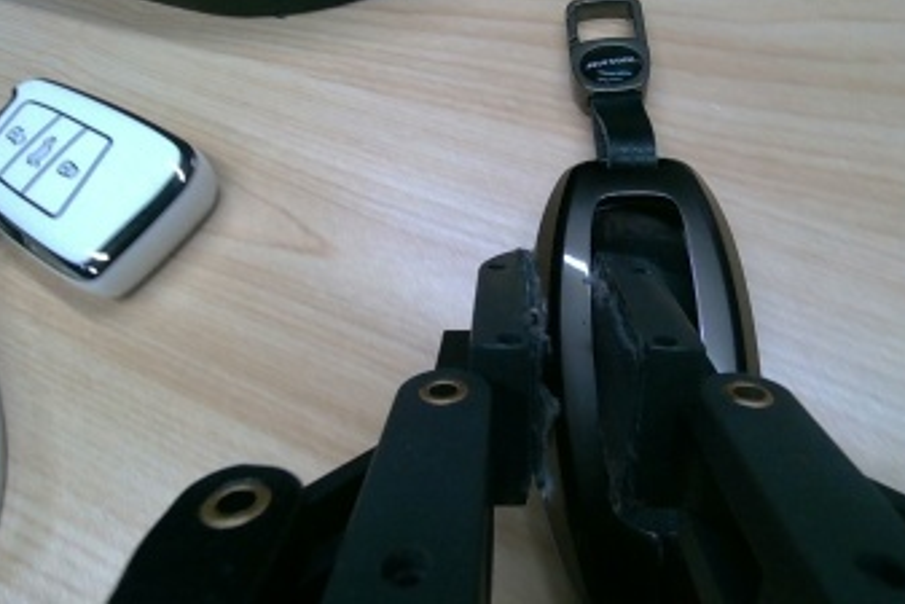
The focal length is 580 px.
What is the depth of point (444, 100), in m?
0.158
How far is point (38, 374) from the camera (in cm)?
12.8
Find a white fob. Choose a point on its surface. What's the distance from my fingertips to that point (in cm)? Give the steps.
Where the fingertips would meet: pixel (560, 326), depth ≈ 11.2 cm
White fob: pixel (89, 183), depth ≈ 13.2 cm
Forward = object depth - fingertip depth = 13.2 - 11.2 = 2.0 cm
Right of the fingertips ≈ -10.6 cm
Down from the fingertips ≈ -3.1 cm
Distance = √(forward² + right² + down²) = √(2.0² + (-10.6)² + (-3.1)²) = 11.2 cm
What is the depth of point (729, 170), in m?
0.141
